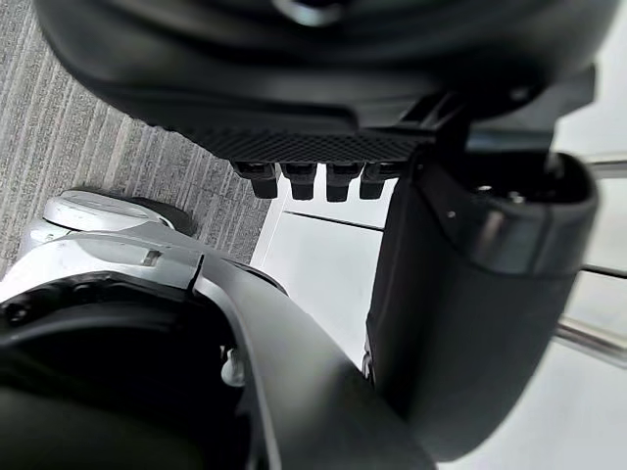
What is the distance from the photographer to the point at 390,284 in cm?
6.0

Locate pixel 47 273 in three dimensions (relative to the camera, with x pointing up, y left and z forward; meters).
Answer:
(-0.007, 0.088, 0.090)

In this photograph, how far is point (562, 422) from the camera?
124 millimetres

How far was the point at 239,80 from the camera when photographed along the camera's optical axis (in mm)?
45

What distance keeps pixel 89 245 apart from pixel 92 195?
1.745ft

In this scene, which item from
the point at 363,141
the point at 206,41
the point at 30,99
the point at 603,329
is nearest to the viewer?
the point at 206,41

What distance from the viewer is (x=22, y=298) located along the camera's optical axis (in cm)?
7.1

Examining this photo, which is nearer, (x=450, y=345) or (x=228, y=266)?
(x=450, y=345)

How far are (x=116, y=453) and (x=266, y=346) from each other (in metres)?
0.029

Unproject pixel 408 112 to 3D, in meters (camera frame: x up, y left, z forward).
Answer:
(0.024, -0.014, 0.051)

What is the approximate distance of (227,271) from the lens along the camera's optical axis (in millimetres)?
82

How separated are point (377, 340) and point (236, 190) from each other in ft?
2.033

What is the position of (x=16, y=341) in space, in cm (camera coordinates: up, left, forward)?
(-1.8, 6.4, 5.8)

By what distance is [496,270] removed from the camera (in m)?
0.043

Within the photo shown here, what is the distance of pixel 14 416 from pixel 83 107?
624mm

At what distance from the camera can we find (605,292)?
12.0 cm

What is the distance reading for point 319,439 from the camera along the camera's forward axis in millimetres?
48

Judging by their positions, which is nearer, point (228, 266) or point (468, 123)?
point (468, 123)

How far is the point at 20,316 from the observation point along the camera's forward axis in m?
0.067

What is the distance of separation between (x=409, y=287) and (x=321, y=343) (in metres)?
0.027

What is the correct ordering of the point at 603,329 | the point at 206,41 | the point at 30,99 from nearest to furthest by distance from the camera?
the point at 206,41 → the point at 603,329 → the point at 30,99

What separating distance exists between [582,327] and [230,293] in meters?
0.143

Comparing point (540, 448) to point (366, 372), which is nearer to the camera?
point (366, 372)
